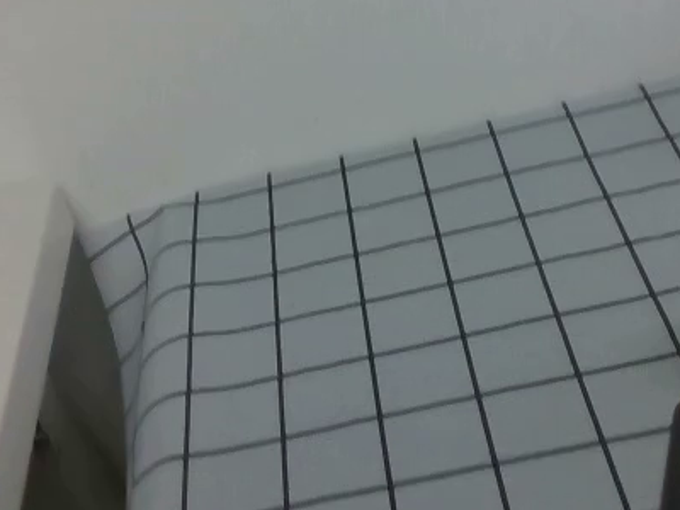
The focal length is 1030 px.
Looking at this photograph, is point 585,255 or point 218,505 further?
point 585,255

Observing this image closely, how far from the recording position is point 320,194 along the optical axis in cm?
69.5

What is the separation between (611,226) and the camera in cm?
60.4

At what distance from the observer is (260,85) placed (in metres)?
0.675

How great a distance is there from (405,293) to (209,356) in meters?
0.118

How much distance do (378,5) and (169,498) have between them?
322 millimetres

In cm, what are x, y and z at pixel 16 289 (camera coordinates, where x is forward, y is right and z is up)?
(62.2, -19.3, -2.0)

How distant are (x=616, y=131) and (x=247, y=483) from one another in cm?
33.6

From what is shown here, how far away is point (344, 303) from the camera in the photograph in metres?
0.606

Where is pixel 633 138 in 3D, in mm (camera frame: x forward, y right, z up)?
(663, 189, 75)

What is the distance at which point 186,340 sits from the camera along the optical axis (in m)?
0.610

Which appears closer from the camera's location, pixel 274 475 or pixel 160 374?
pixel 274 475

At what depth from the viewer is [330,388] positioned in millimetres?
555

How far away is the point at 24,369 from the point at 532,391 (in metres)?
0.278

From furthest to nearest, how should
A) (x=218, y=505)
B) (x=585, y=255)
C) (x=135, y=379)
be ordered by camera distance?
(x=135, y=379) > (x=585, y=255) > (x=218, y=505)

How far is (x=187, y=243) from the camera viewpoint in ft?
2.243

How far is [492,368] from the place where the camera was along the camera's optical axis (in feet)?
1.774

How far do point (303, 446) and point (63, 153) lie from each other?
28.8 centimetres

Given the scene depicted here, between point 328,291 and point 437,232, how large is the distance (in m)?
0.079

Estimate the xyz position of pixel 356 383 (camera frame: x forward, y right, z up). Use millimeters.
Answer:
(555, 9, -68)

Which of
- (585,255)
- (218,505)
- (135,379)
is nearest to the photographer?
(218,505)

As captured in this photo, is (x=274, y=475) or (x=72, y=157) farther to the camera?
(x=72, y=157)

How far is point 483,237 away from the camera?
0.622 metres
